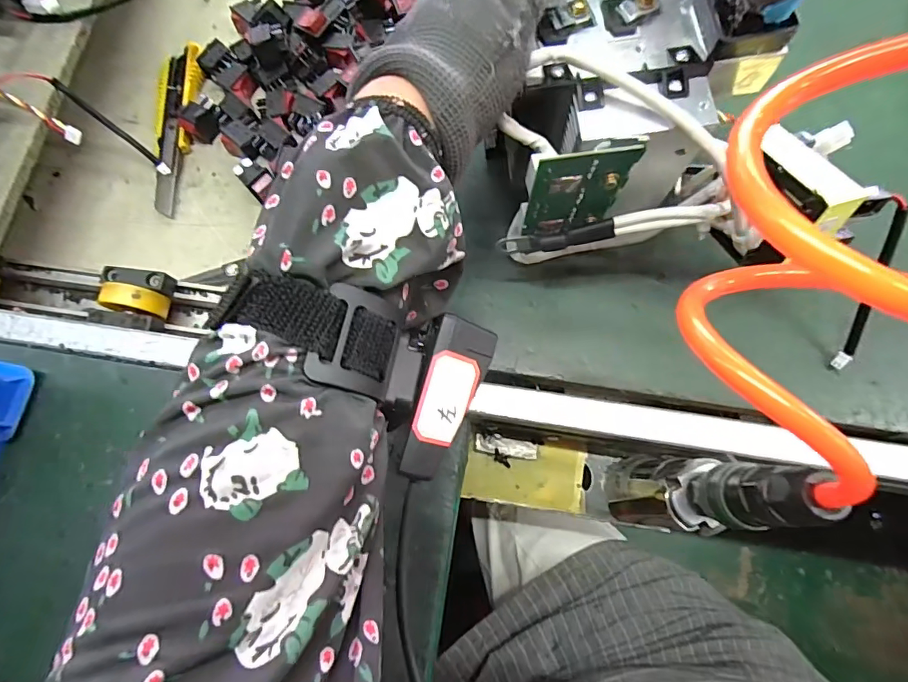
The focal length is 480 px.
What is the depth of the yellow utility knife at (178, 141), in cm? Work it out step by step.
Edges: (190, 42), (160, 214)
Actual size across the view ≈ 16.9 cm
Size in pixels = √((190 - 160)² + (214 - 42)²) = 175 px
Depth = focal length · actual size / size in pixels = 480 · 16.9 / 175 = 46.4 cm
